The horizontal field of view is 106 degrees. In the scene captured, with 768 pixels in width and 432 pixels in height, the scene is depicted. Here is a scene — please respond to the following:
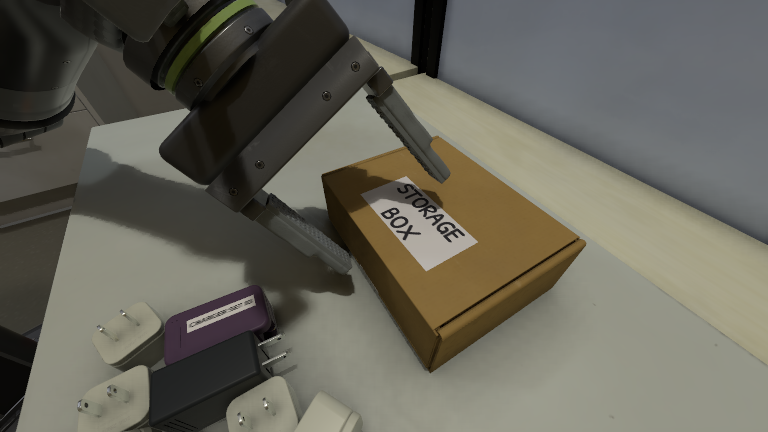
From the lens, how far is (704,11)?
29.2cm

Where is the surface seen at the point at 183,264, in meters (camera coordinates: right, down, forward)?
(-0.182, 0.044, 0.263)

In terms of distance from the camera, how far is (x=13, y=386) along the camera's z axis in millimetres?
570

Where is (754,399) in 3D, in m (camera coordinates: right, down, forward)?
(0.243, 0.120, 0.190)

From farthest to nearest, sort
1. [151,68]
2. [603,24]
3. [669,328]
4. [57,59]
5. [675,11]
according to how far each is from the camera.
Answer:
[603,24]
[675,11]
[669,328]
[57,59]
[151,68]

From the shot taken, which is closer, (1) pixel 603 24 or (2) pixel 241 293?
(2) pixel 241 293

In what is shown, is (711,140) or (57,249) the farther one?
(57,249)

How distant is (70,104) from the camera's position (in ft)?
0.837

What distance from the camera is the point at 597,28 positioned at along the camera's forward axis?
0.371m

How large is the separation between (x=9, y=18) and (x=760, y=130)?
57.3 centimetres

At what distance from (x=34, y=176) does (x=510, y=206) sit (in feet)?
5.913

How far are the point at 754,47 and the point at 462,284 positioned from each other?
1.237 ft

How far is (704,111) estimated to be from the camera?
1.047 ft

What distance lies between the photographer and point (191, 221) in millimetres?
300

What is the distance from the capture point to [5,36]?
0.474ft

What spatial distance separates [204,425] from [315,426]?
7.7 cm

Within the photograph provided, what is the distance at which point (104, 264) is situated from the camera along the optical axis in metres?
0.262

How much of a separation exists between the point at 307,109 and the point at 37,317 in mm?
1484

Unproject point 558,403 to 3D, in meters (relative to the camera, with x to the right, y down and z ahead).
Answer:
(0.113, 0.122, 0.188)

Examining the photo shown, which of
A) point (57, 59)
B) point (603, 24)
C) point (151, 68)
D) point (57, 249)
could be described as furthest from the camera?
point (57, 249)

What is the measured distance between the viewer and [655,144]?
36.6 centimetres

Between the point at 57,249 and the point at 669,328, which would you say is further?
the point at 57,249

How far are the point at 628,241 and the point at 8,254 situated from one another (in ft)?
6.560
